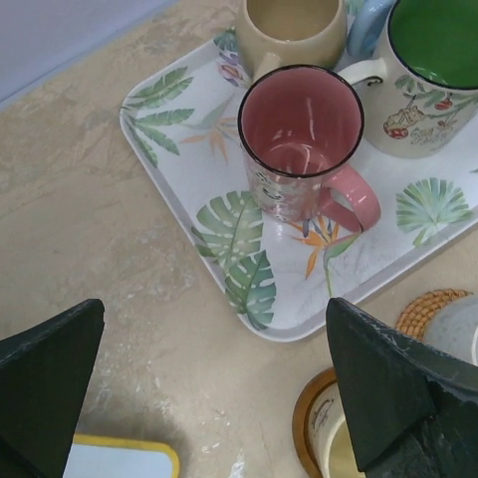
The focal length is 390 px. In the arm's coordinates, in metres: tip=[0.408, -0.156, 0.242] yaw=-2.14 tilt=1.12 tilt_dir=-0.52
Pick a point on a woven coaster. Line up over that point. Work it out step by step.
Woven coaster: at (412, 323)
Where the gripper would land: (248, 336)
Gap right in the image ≈ 0.148 m
Gap up in the image ≈ 0.010 m
Image right, in the arm's axes = (cos(yaw), sin(yaw)) = (cos(-2.14), sin(-2.14)) = (-0.539, -0.842)
Image up, in the arm's axes = (-sin(yaw), cos(yaw)) = (0.842, -0.539)
Move = gap right * image right + gap up * image up = 0.148 * (-0.539, -0.842) + 0.010 * (0.842, -0.539) = (-0.071, -0.130) m
New position = tip + move = (0.408, -0.156) + (-0.071, -0.130) = (0.337, -0.286) m
Length of the move = sqrt((-0.071)^2 + (-0.130)^2) = 0.148 m
Lined up already (within 0.02 m)? 0.148 >= 0.02, so no
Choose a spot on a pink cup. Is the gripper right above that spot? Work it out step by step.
Pink cup: at (302, 117)
Where the gripper would land: (248, 336)
Gap right in the image ≈ 0.052 m
Gap up in the image ≈ 0.167 m
Image right, in the arm's axes = (cos(yaw), sin(yaw)) = (cos(-2.14), sin(-2.14)) = (-0.539, -0.842)
Image up, in the arm's axes = (-sin(yaw), cos(yaw)) = (0.842, -0.539)
Move = gap right * image right + gap up * image up = 0.052 * (-0.539, -0.842) + 0.167 * (0.842, -0.539) = (0.113, -0.134) m
New position = tip + move = (0.408, -0.156) + (0.113, -0.134) = (0.521, -0.290) m
Length of the move = sqrt(0.113^2 + (-0.134)^2) = 0.175 m
Lined up (within 0.02 m)? 0.175 >= 0.02, so no
